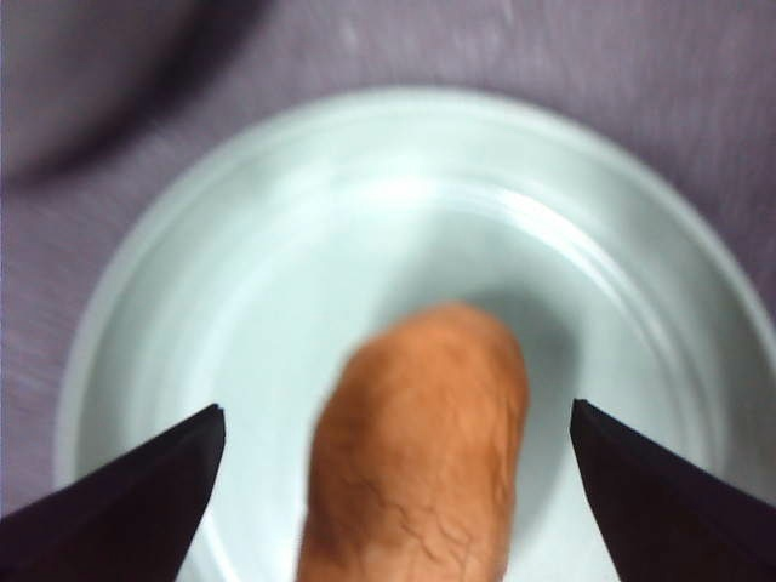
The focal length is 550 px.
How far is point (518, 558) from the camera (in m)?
0.158
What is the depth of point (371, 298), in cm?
17.5
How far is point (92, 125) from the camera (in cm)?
18.2
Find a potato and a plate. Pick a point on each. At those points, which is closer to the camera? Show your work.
Potato: at (418, 450), depth ~ 11.3 cm
Plate: at (244, 292), depth ~ 18.0 cm
Comparison: 11.3 < 18.0
Answer: potato
